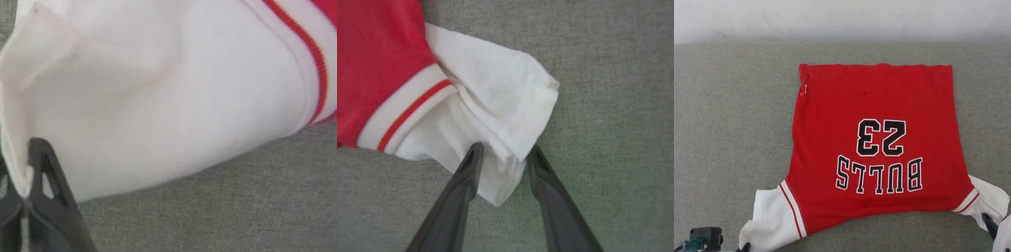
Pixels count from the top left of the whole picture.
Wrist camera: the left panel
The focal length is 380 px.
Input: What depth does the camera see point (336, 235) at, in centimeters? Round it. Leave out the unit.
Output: 20
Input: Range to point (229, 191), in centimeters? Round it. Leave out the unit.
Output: 17
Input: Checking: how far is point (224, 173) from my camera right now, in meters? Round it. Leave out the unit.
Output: 0.16
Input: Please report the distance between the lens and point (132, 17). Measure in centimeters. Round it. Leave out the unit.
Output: 12
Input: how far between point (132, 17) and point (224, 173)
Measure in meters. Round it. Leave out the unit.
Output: 0.07
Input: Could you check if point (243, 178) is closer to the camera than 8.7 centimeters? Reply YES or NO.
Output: NO
